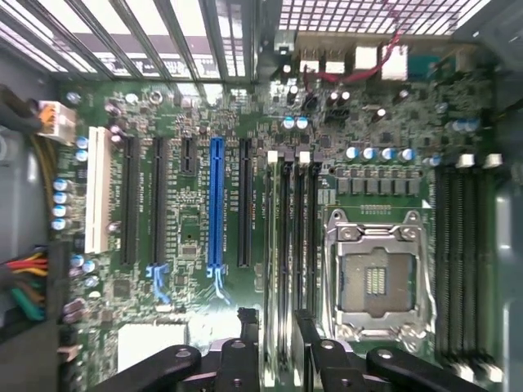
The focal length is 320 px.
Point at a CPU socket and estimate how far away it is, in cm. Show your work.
Pixel: (378, 298)
Opposite edges: (377, 340), (380, 224)
Span in the image = sqrt((380 - 377)**2 + (340 - 224)**2) = 116 px
Real span ~ 8.3 cm
Distance = focal length * real span / span in the image = 320 * 8.3 / 116 = 22.9 cm
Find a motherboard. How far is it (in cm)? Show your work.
Pixel: (337, 202)
Opposite edges: (71, 238), (488, 223)
Span in the image = sqrt((488 - 71)**2 + (238 - 223)**2) = 417 px
Real span ~ 30.5 cm
Distance = focal length * real span / span in the image = 320 * 30.5 / 417 = 23.4 cm
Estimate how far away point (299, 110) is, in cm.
23.8
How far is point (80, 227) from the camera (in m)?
0.229
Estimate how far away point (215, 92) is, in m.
0.236
